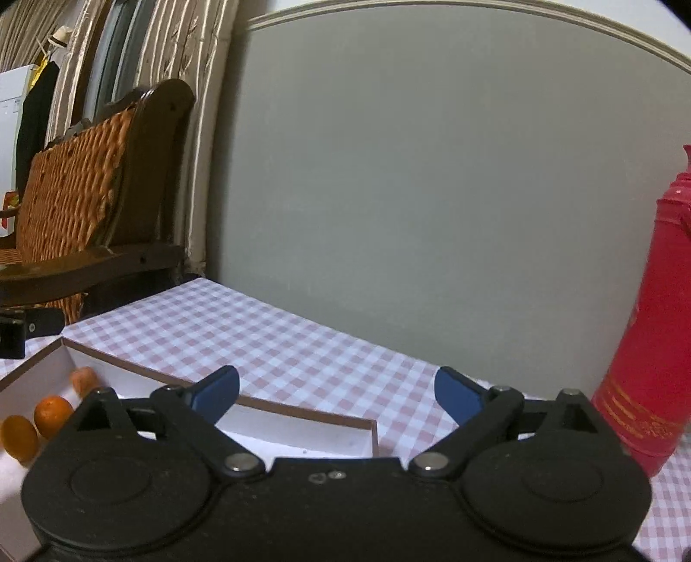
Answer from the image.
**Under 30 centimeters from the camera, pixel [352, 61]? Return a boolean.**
False

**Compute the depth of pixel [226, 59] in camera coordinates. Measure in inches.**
19 inches

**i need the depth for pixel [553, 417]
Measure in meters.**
0.07 meters

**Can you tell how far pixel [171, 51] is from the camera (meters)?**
0.49 meters

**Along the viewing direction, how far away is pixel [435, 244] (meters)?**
0.43 meters

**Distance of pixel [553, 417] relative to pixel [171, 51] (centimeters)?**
83 centimeters

